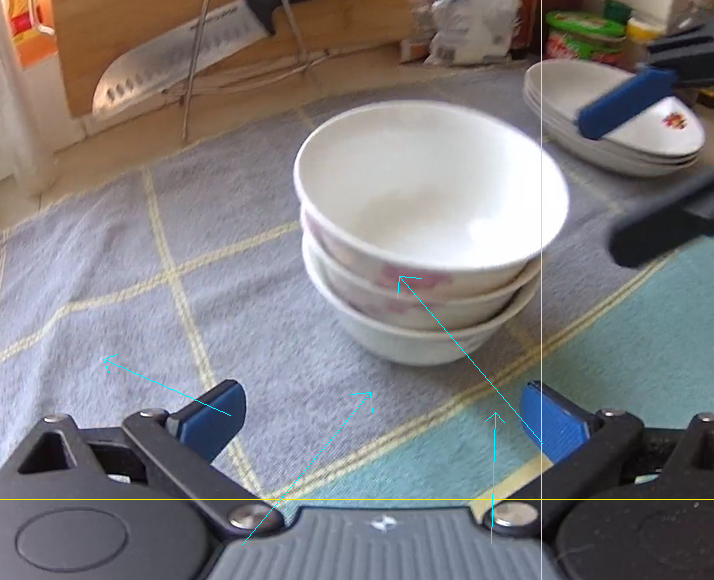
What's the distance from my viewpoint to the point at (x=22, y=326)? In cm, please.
23.6 centimeters.

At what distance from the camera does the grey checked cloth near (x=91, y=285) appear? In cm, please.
25.6 centimeters.

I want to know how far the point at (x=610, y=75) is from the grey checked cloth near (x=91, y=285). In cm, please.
50.3 centimeters.

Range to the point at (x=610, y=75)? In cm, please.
37.1 centimeters.

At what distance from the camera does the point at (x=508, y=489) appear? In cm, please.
17.2 centimeters.

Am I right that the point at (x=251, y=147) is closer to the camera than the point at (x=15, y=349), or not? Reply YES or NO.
NO.

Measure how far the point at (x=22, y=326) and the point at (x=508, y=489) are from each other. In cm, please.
30.2 centimeters.

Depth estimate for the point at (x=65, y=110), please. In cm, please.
37.6 centimeters.

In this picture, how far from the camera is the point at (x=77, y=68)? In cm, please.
30.7 centimeters.

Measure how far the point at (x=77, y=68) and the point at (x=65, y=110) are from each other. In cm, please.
9.3 centimeters.

